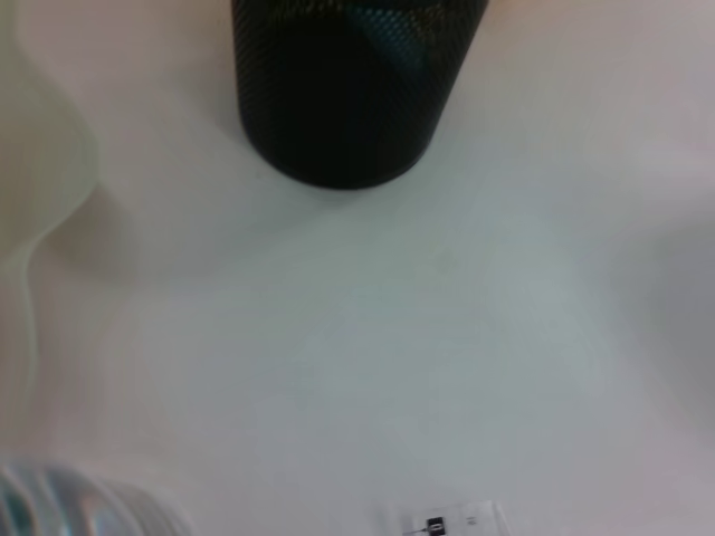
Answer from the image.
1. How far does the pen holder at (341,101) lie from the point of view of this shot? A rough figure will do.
21 cm
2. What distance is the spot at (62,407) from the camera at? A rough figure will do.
22 cm
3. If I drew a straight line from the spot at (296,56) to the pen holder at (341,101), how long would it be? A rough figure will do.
2 cm
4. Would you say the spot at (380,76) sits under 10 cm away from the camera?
No
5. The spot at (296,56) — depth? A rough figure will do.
20 cm
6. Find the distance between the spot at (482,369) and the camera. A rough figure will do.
24 cm
